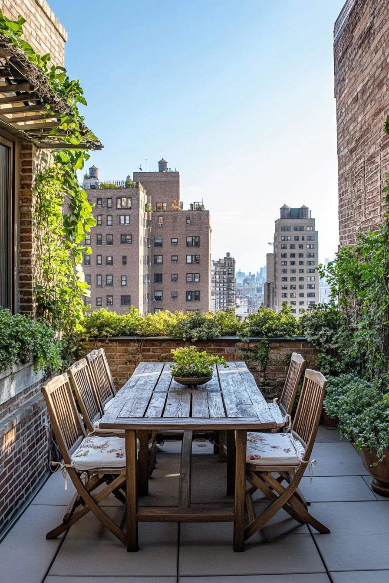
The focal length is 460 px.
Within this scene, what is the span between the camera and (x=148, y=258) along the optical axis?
119ft

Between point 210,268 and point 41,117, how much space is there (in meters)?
33.8

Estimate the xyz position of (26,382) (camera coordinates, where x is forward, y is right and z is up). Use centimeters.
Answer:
(332, -121, -66)

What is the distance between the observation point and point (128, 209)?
32.4m

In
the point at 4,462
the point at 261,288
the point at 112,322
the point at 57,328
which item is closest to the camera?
the point at 4,462

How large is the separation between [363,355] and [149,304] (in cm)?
3381

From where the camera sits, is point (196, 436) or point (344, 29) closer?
point (196, 436)

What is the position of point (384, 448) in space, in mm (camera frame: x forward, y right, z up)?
(3158, 1292, -1073)

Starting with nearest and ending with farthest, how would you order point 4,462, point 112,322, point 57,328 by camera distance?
point 4,462, point 57,328, point 112,322

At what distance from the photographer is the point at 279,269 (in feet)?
50.7

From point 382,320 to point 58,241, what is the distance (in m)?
2.94

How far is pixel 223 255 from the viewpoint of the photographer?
21297 mm

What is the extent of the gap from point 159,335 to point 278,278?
33.2ft

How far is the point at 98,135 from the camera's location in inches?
162

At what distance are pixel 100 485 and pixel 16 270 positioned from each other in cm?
187

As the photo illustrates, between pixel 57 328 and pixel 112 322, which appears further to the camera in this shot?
pixel 112 322

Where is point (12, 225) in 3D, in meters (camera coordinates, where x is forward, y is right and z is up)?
(3.83, -1.50, 0.55)

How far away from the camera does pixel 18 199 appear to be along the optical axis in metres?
3.89

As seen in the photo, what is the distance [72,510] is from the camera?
2779mm

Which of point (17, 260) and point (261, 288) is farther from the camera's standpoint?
point (261, 288)

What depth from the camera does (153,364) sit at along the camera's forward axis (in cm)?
426

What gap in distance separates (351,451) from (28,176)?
3657 millimetres

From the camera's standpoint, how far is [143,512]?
102 inches
